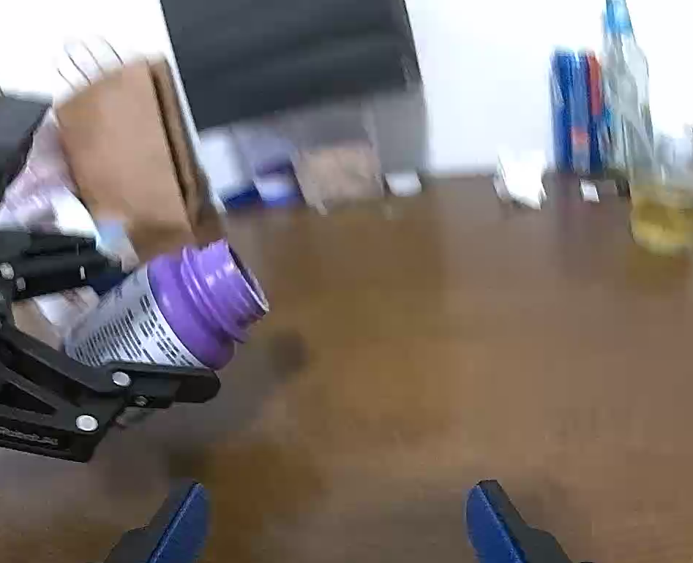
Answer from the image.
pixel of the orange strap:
no orange strap in this image
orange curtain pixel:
no orange curtain in view
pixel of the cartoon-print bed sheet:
can't see any cartoon-print bed sheet
